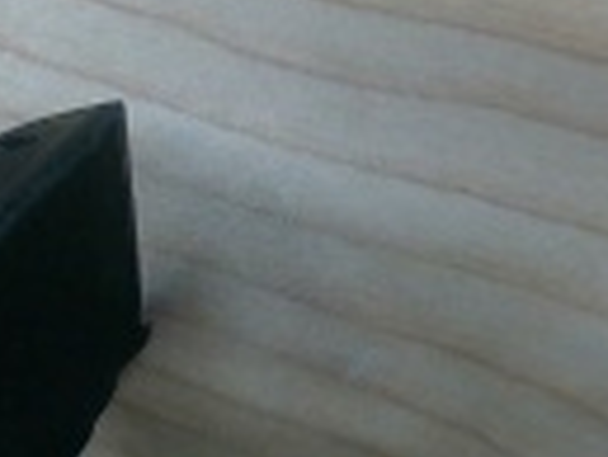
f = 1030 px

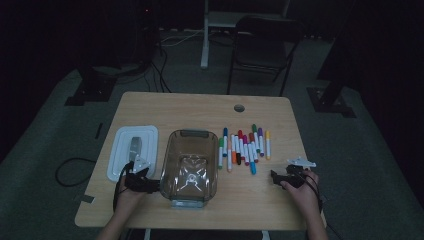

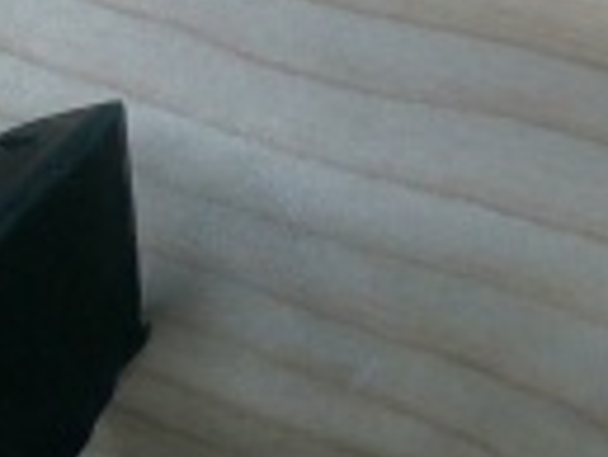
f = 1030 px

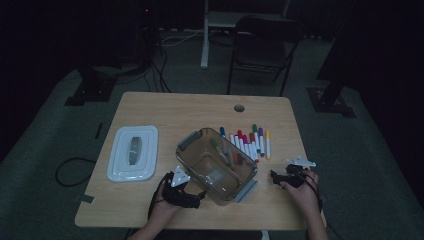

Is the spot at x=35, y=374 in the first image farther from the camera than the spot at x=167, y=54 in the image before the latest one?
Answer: Nope.
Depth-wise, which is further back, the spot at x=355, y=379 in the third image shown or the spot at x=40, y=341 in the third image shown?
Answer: spot at x=355, y=379 in the third image shown
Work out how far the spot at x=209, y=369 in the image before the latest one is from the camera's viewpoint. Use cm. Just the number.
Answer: 10.5
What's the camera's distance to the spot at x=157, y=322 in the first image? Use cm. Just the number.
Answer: 10.7
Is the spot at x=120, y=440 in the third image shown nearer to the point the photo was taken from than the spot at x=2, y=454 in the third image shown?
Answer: Nope.
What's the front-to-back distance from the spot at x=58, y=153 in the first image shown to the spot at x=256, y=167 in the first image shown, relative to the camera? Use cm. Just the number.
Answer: 3.0
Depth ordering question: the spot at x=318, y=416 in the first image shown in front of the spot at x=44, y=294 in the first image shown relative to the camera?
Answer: Nope.
